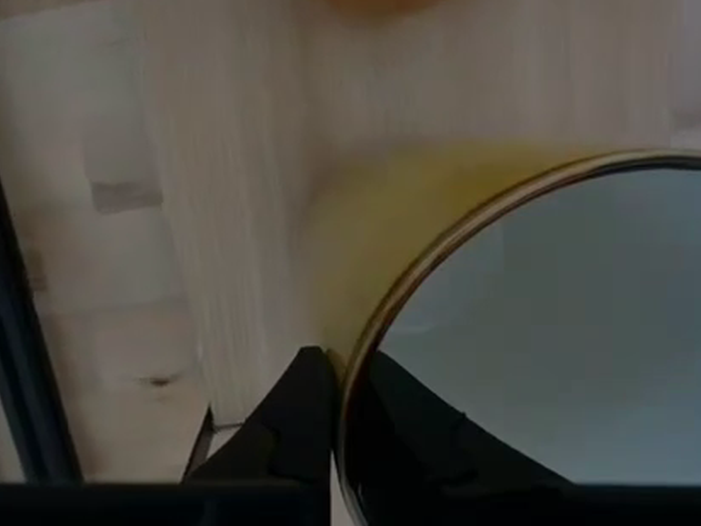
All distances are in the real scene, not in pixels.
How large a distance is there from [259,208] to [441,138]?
3.00 inches

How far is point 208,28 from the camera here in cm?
20.2

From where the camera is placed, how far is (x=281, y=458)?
61 mm

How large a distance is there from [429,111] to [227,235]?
9.3 centimetres

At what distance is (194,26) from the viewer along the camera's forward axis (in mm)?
202

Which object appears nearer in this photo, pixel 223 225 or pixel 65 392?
pixel 223 225

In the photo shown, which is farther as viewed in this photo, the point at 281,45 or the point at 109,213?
the point at 109,213

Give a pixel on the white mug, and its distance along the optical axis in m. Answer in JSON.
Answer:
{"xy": [594, 346], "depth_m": 0.144}

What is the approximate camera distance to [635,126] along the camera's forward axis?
0.226m

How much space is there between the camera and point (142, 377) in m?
0.280

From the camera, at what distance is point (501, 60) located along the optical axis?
215 millimetres

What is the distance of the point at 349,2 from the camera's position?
0.205 meters

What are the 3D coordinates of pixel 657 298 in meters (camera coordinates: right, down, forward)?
(0.071, 0.009, 0.136)

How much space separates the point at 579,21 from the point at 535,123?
38mm

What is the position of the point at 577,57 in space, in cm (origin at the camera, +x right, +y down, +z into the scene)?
(8.4, -7.6, 21.7)

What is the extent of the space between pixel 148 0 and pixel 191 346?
0.162 meters

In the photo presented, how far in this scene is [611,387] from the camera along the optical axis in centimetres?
14.5
